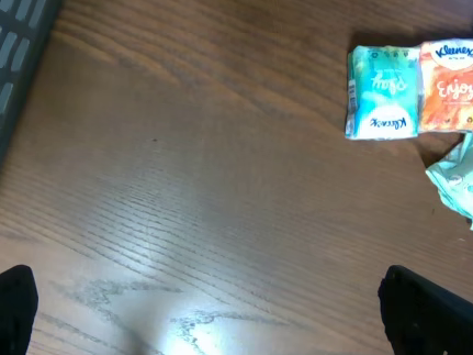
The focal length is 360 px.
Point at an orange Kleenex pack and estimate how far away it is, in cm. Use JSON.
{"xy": [451, 57], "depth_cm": 28.0}
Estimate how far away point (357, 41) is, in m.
0.312
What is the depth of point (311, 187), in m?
0.325
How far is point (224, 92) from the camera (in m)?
0.320
